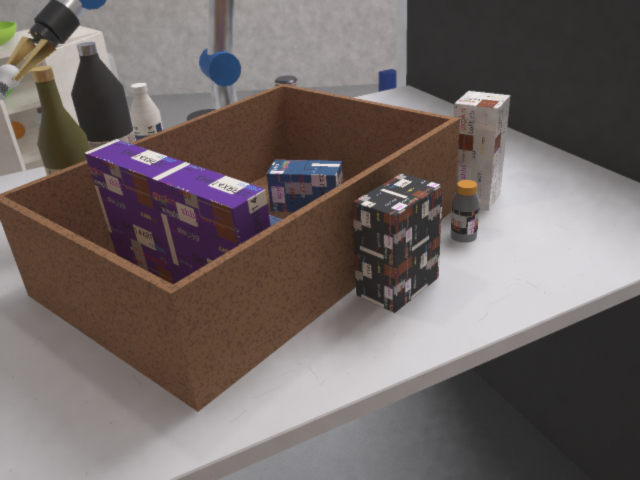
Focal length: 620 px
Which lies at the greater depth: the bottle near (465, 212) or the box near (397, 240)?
The bottle
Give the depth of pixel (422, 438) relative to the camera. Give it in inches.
65.0 in
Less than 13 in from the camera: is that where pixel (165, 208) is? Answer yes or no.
No
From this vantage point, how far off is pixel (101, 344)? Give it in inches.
32.8 in
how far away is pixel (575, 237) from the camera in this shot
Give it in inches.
39.4 in
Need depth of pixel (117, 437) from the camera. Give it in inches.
27.4 in
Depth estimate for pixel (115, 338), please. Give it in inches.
31.1 in
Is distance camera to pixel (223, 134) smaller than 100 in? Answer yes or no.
Yes
